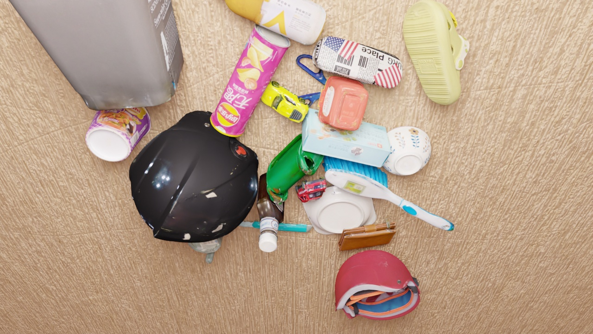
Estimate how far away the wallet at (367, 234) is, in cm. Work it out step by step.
Opposite edges: (338, 241), (396, 231)
Physical size ≈ 14.2 cm
Size in pixels = √((396 − 338)² + (241 − 231)²) = 59 px
Focal length ≈ 430 px
Depth = focal length × physical size / size in pixels = 430 × 14.2 / 59 = 103.5 cm
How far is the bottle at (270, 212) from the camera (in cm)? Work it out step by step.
Opposite edges: (265, 173), (265, 252)
Physical size ≈ 16.8 cm
Size in pixels = 252 − 173 = 79 px
Depth = focal length × physical size / size in pixels = 430 × 16.8 / 79 = 91.4 cm
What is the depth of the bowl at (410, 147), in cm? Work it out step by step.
Opposite edges: (407, 126), (407, 175)
Physical size ≈ 10.3 cm
Size in pixels = 175 − 126 = 49 px
Depth = focal length × physical size / size in pixels = 430 × 10.3 / 49 = 90.4 cm
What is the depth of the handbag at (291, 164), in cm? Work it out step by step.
Opposite edges: (274, 202), (322, 155)
Physical size ≈ 14.0 cm
Size in pixels = √((322 − 274)² + (202 − 155)²) = 67 px
Depth = focal length × physical size / size in pixels = 430 × 14.0 / 67 = 89.9 cm
